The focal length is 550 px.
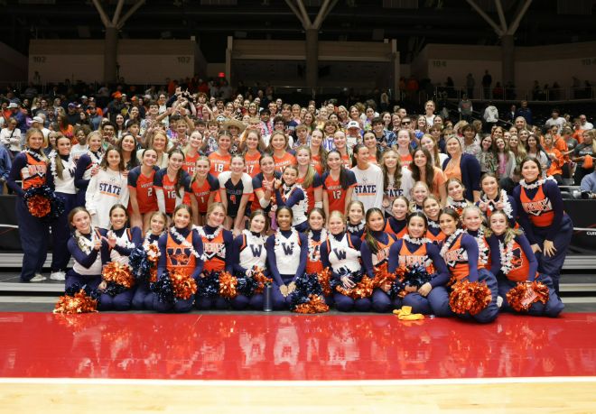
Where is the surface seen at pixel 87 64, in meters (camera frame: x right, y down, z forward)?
(-9.59, -6.49, 25.19)

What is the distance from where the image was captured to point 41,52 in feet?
83.1

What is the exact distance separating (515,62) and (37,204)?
77.7 feet

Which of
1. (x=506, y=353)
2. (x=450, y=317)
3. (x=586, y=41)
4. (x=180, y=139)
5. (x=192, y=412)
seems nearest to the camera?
(x=192, y=412)

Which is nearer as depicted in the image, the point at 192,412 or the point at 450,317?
the point at 192,412

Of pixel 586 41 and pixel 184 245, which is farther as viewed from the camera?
pixel 586 41

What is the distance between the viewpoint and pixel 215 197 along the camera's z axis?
20.4 ft

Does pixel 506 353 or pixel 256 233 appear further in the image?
pixel 256 233

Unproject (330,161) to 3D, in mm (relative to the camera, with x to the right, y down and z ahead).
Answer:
(361, -519, 6242)

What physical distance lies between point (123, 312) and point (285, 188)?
2128 millimetres

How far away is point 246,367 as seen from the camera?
3744mm

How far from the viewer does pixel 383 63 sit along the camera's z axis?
2584 centimetres

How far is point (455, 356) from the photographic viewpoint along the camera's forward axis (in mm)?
4016

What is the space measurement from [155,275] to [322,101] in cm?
1519

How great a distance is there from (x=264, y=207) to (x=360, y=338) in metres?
2.24

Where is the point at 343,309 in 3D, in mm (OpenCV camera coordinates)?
(457, 1033, 5555)

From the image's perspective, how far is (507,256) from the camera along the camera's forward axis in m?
5.49

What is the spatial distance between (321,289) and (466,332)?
1479 millimetres

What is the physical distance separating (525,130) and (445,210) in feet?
12.2

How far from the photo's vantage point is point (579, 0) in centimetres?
2708

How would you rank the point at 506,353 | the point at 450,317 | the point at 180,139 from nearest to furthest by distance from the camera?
the point at 506,353 < the point at 450,317 < the point at 180,139

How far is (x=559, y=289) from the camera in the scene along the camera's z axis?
252 inches

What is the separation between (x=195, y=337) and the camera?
4508mm
